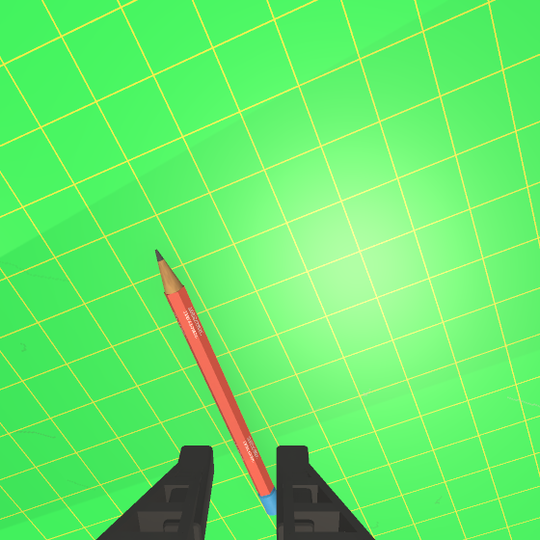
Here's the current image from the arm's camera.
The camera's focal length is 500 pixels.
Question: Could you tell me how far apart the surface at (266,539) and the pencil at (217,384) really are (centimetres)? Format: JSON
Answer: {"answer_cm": 9.1}

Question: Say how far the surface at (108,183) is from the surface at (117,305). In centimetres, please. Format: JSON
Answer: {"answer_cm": 4.3}

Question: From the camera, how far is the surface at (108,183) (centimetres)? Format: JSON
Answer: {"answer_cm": 15.8}

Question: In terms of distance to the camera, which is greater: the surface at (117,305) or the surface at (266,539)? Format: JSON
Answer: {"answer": "surface at (266,539)"}

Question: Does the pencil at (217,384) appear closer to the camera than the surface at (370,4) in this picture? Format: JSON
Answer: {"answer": false}

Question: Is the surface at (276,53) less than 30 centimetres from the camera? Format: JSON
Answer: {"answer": true}

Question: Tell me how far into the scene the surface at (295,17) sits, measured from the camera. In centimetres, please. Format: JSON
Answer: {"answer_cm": 14.0}

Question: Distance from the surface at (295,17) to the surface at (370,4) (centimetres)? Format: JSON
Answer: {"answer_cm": 2.1}

